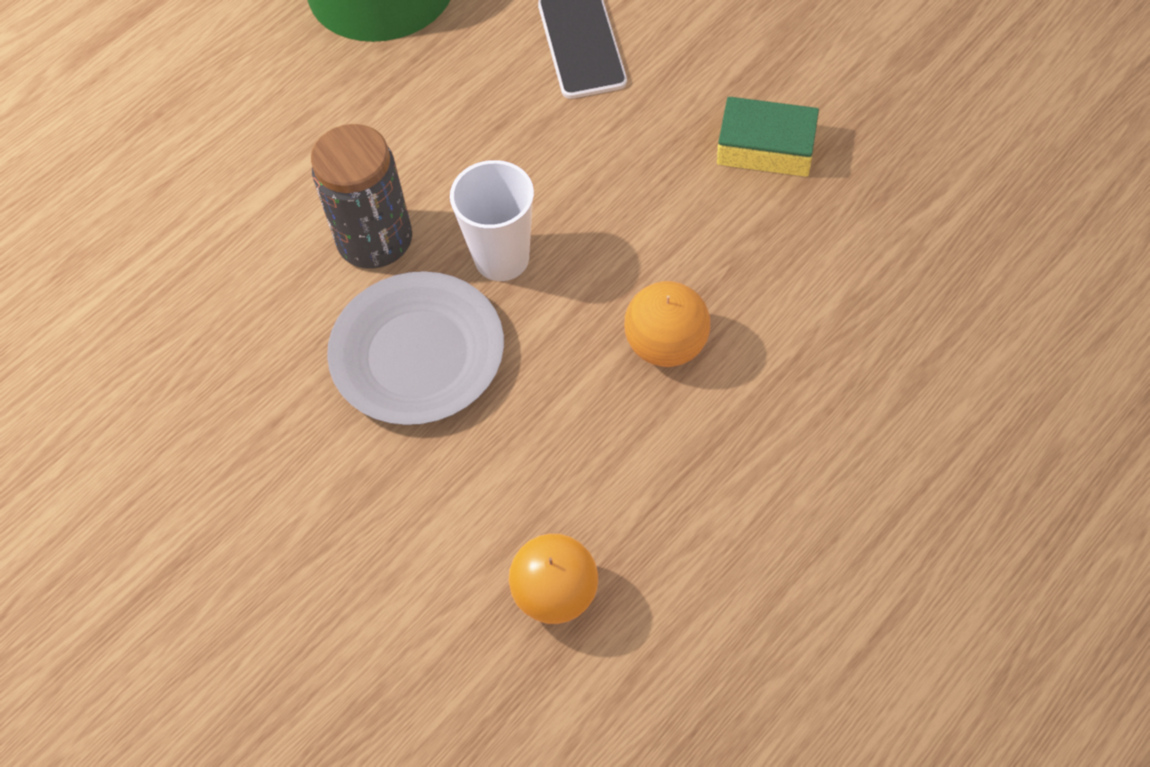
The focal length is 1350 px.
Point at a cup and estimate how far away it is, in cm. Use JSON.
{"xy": [491, 205], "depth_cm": 128.3}
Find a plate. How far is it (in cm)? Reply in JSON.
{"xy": [415, 348], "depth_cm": 126.3}
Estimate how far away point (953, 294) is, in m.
1.27
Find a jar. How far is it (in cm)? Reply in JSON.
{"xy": [361, 196], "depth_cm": 121.0}
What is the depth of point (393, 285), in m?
1.28
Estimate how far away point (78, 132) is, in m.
1.41
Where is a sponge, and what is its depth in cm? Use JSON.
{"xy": [767, 136], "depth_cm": 132.4}
